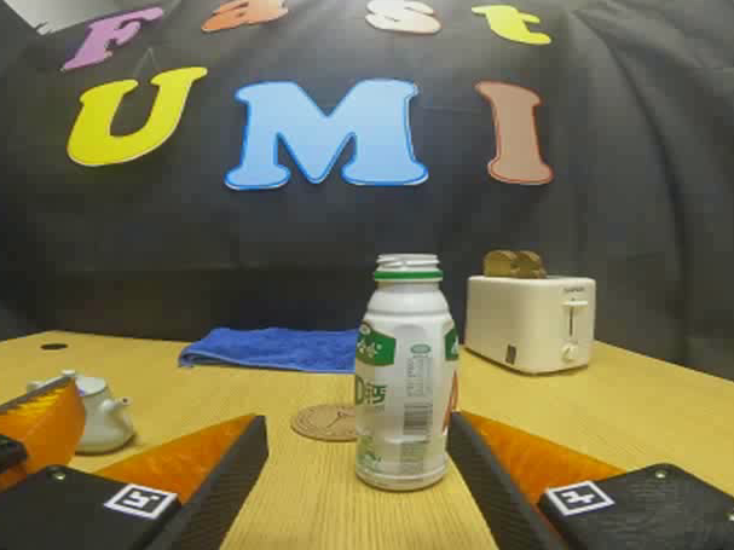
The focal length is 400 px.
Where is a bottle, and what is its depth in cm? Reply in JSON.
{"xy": [406, 347], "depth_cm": 20.0}
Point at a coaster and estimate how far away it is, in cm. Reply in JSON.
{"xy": [325, 423], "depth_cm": 34.2}
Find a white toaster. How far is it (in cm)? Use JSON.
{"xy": [530, 314], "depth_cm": 45.0}
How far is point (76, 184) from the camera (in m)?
0.683
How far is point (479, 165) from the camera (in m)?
0.665
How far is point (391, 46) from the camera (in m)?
0.640
